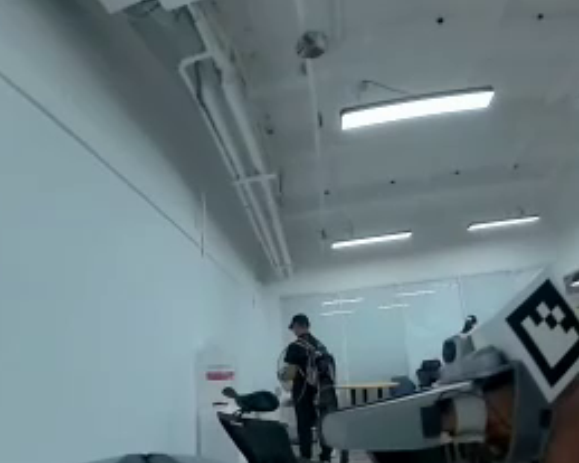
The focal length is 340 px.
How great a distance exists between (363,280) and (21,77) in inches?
212.75

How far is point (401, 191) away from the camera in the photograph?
5.397m

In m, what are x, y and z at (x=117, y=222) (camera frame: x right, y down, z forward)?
(-0.816, -0.067, 1.508)

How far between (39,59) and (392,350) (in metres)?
5.577

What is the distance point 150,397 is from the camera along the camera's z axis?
5.025 ft

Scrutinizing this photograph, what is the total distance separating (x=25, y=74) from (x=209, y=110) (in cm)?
132.3

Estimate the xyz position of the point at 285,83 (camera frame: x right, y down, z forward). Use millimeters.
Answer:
(21, -1463, 3468)

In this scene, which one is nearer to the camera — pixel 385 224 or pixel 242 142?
pixel 242 142

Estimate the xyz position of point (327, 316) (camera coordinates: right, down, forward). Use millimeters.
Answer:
(641, 1321, 5551)

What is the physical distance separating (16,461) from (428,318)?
5.709m

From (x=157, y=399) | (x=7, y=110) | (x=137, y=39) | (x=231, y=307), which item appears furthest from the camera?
(x=231, y=307)

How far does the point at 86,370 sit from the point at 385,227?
545.1 cm

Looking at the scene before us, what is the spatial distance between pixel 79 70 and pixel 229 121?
1208 mm

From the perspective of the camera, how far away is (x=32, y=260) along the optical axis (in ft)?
2.861

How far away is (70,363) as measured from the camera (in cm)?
96.2

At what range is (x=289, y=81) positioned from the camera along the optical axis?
11.343 ft

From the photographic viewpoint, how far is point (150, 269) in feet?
5.921

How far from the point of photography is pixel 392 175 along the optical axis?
205.86 inches

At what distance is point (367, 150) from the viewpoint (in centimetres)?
465.6

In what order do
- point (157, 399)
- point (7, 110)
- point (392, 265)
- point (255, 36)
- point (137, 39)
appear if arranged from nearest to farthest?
1. point (7, 110)
2. point (157, 399)
3. point (137, 39)
4. point (255, 36)
5. point (392, 265)

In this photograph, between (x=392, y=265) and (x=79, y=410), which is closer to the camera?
(x=79, y=410)

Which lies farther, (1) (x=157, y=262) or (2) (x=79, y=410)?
(1) (x=157, y=262)

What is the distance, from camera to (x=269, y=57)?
10.378 feet
